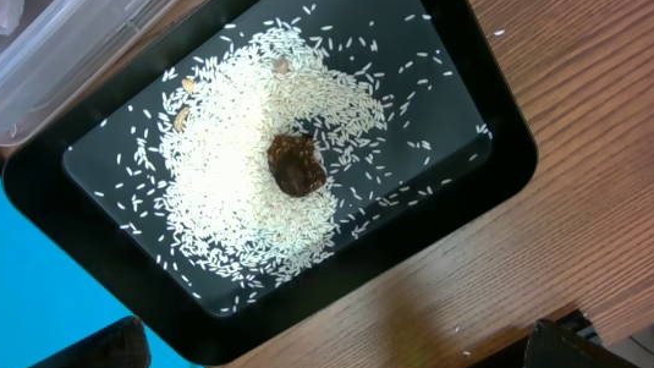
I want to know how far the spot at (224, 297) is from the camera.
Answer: 308 millimetres.
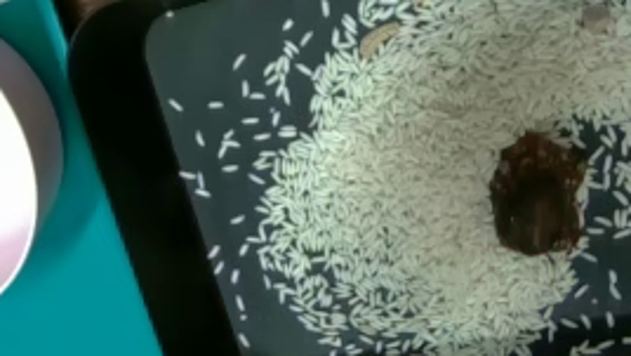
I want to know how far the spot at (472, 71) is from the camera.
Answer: 264 millimetres.
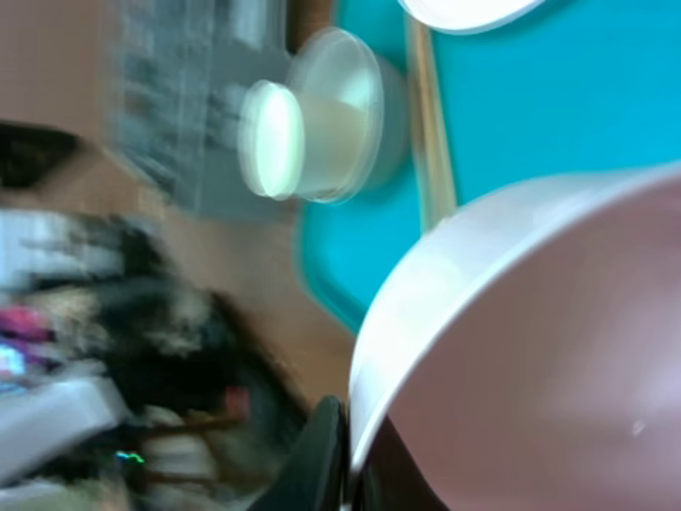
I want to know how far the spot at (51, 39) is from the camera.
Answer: 818 millimetres.
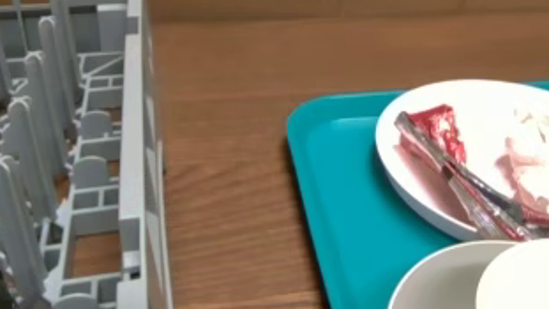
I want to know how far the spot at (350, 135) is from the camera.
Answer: 429 millimetres.
